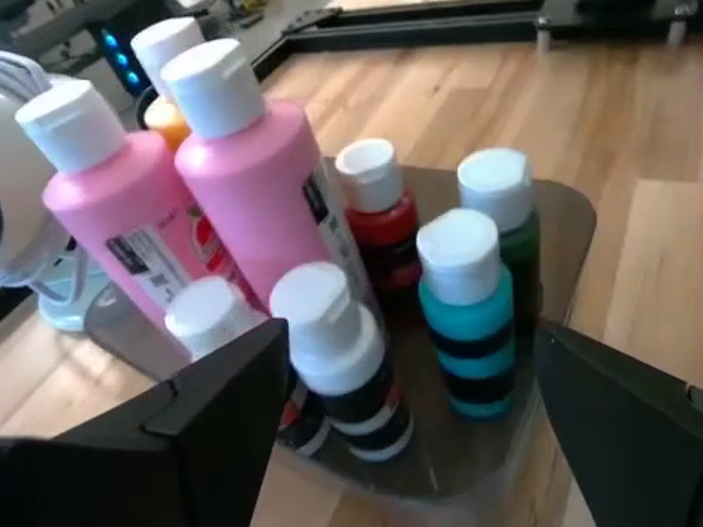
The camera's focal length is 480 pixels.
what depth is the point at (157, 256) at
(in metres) 0.185
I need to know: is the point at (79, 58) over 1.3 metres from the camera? Yes
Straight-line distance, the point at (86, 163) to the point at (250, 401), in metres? 0.127
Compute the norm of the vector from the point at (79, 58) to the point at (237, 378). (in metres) 3.931
